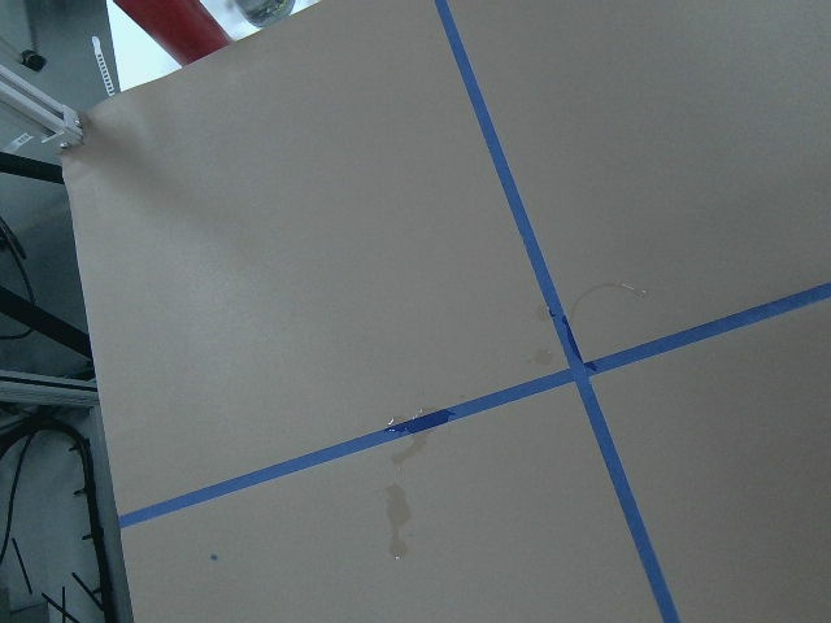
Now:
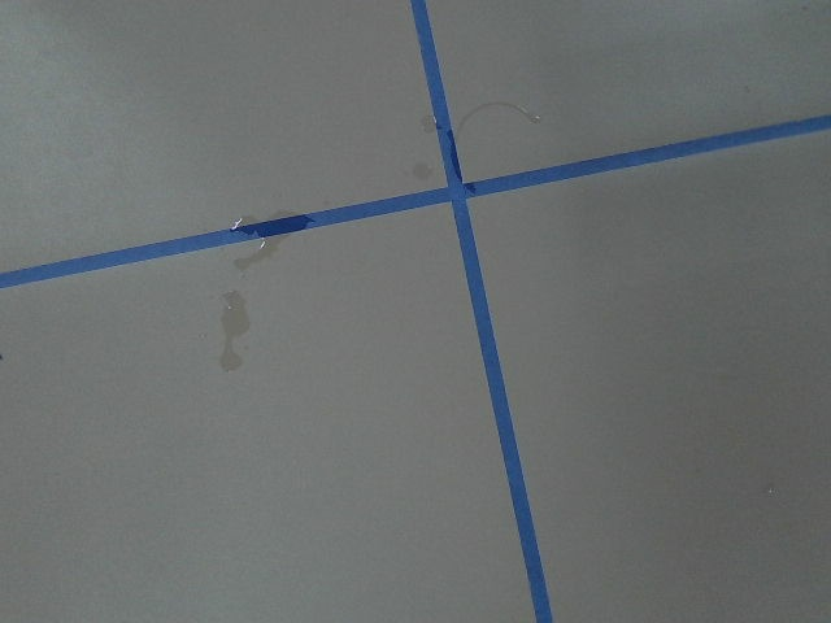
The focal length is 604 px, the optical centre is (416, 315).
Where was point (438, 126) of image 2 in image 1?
[552, 314]
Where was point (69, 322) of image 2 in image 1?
[265, 523]
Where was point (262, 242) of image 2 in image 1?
[413, 437]
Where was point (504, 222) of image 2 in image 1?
[628, 395]
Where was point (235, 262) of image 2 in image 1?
[392, 458]
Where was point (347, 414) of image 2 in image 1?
[507, 593]
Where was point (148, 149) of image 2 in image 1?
[312, 369]
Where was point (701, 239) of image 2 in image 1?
out of view
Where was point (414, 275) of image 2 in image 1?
[551, 454]
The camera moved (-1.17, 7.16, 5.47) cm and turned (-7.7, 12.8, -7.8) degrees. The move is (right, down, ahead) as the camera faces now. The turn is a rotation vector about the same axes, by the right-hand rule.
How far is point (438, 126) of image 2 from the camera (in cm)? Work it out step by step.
Same point in image 1: (552, 314)
Lens distortion: small
Without the rotation = (552, 314) rotated by (7.7, -12.8, 7.8) degrees = (420, 242)
Shift in y = 242 - 126 = 116 px
Pixels from centre = 242 - 315 = -73 px
Depth = (focal length × move down - pixels from centre × move ahead) / shift = (604 × 7.16 - (-73) × 5.47) / 116 = (4324.64 - (-399.31)) / 116 = 4723.95 / 116 = 40.7 cm
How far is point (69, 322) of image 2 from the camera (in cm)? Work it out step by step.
Same point in image 1: (265, 523)
Lens distortion: small
Without the rotation = (265, 523) rotated by (7.7, -12.8, 7.8) degrees = (95, 417)
Shift in y = 417 - 322 = 95 px
Pixels from centre = 417 - 315 = 102 px
Depth = (focal length × move down - pixels from centre × move ahead) / shift = (604 × 7.16 - 102 × 5.47) / 95 = (4324.64 - 557.94) / 95 = 3766.7 / 95 = 39.6 cm
